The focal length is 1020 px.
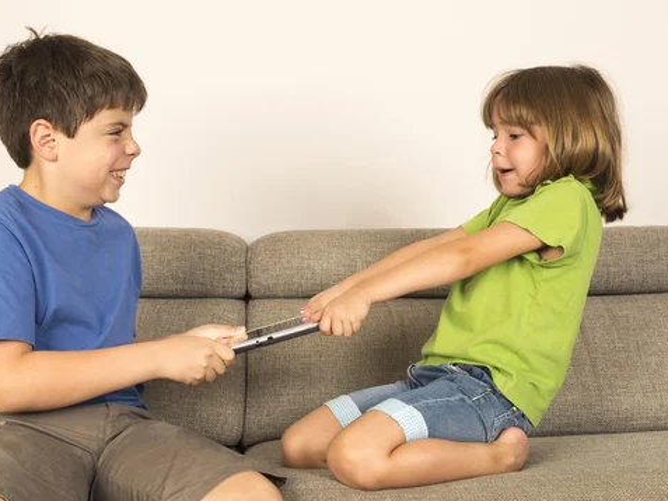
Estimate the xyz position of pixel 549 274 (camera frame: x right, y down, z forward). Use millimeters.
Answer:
(421, 48, 2003)

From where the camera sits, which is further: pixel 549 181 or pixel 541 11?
pixel 541 11

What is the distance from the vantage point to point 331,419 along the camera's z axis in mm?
2061

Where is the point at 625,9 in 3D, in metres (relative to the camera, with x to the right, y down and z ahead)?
(0.88, -0.73, 3.10)

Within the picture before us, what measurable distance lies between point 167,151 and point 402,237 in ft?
2.61

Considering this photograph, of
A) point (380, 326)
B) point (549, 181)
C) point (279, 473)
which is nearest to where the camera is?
point (279, 473)

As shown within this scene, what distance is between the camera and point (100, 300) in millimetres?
1882

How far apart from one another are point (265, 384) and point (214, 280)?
0.32 meters

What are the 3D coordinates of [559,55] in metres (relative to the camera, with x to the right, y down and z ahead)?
(0.67, -0.58, 3.05)

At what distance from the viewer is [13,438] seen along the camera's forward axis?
162 cm

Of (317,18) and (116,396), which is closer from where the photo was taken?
(116,396)

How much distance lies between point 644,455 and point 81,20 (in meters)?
1.92

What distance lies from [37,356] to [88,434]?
173 millimetres

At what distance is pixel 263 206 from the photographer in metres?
2.97

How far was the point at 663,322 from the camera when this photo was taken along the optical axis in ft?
8.13

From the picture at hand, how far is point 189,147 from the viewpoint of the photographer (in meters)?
2.93

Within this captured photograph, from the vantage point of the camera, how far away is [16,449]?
5.21 ft

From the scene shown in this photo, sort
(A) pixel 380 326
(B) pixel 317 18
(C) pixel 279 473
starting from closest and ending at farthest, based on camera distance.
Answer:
(C) pixel 279 473 → (A) pixel 380 326 → (B) pixel 317 18

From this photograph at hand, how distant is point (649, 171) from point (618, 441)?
1.26 meters

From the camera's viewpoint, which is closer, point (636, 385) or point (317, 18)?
point (636, 385)

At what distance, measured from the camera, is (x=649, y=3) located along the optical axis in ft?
10.2

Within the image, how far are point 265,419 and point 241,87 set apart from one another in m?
1.09

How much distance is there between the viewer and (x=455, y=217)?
3034 mm
